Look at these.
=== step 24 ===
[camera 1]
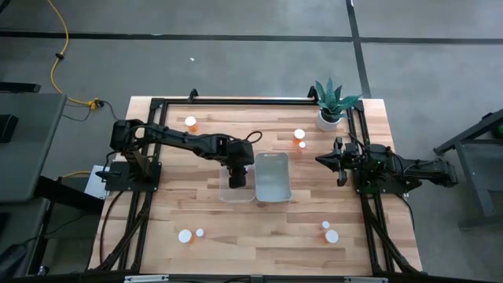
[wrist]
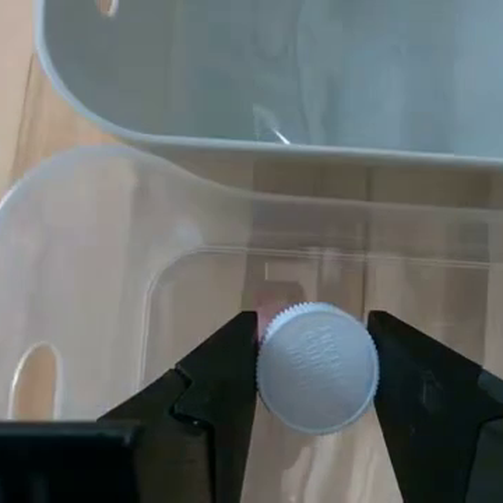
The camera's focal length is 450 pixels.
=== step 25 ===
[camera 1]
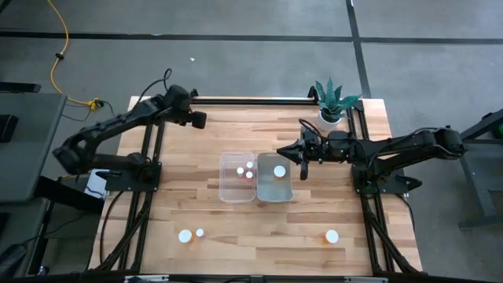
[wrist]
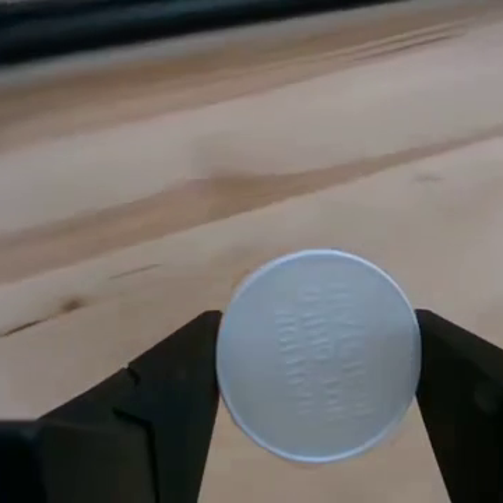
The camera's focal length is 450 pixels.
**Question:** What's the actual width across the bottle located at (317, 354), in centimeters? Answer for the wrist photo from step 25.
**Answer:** 4.2

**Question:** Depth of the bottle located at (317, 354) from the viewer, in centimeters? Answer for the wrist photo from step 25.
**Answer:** 9.5

